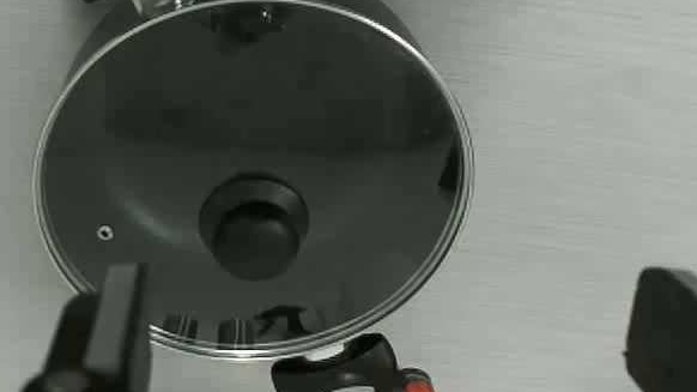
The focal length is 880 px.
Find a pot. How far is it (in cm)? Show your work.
Pixel: (254, 155)
Edges: (75, 60), (443, 255)
Size in the image = sqrt((443 - 75)^2 + (255 - 60)^2) = 416 px
Actual size ≈ 24.2 cm
Distance from the camera = focal length * actual size / size in the image = 880 * 24.2 / 416 = 51.2 cm
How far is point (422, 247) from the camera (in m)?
0.525
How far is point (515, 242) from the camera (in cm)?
65.5
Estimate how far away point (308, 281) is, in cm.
56.7
